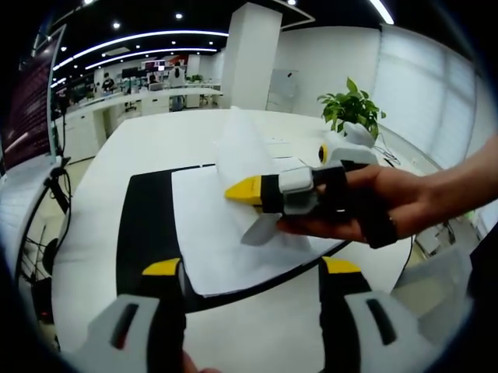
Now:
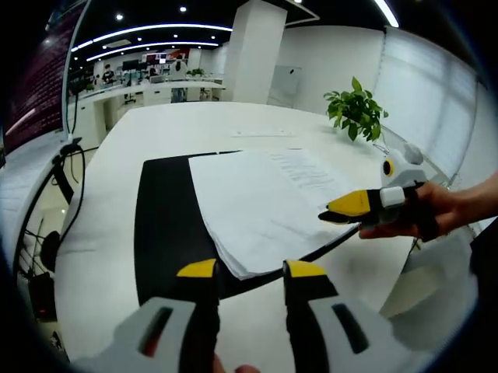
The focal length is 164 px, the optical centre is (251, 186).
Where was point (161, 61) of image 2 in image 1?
[160, 68]
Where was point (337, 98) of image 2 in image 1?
[332, 100]
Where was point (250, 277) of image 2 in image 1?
[215, 295]
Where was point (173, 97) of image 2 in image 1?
[173, 104]
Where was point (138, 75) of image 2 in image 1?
[138, 83]
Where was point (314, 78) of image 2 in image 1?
[312, 81]
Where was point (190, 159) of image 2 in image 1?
[173, 174]
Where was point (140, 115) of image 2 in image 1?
[133, 127]
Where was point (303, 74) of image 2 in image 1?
[301, 77]
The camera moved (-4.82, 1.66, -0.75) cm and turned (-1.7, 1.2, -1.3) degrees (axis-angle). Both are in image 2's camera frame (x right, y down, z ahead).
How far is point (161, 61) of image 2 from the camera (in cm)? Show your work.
Match in image 1: (160, 68)
Lens distortion: too large to triangulate
Estimated depth ≈ 314.6 cm
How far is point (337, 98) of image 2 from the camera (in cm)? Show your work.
Match in image 1: (332, 100)
Lens distortion: too large to triangulate
Estimated depth ≈ 78.0 cm
